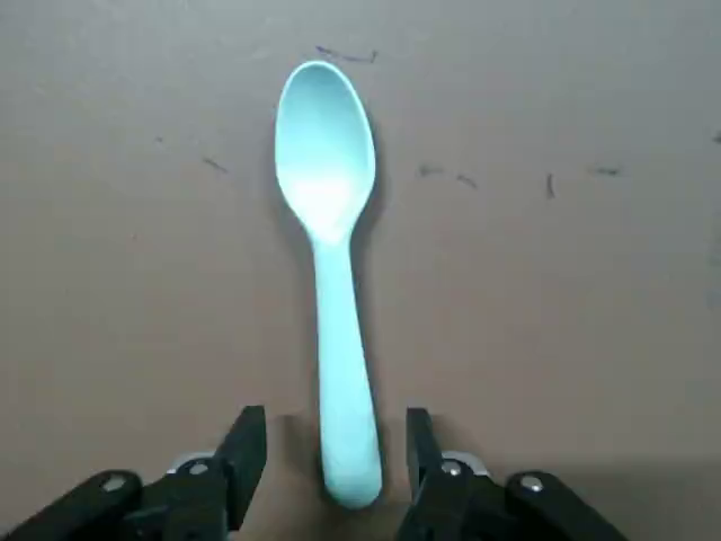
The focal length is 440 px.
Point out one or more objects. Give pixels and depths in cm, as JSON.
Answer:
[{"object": "spoon", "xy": [334, 259], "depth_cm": 14.3}]

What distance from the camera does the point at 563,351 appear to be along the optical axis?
15.1cm

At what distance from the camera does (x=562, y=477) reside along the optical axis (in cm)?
15.7

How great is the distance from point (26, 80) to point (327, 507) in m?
0.191

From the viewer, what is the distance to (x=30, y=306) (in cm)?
16.6

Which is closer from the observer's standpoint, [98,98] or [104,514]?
[104,514]

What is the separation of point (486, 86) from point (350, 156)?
0.050 m

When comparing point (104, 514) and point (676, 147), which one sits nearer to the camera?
point (104, 514)

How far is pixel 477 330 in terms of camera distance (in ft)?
0.501

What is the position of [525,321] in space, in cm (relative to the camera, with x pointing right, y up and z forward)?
(5.7, -1.7, 15.1)

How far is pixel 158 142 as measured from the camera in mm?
153

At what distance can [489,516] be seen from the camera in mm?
96

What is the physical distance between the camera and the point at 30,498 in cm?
17.8

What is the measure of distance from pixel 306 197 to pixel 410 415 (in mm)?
77

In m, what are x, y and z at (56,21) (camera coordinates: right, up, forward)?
(-0.105, 0.086, 0.149)

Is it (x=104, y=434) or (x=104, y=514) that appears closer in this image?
(x=104, y=514)

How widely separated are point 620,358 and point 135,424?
181 millimetres

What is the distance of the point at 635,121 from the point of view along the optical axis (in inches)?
5.46
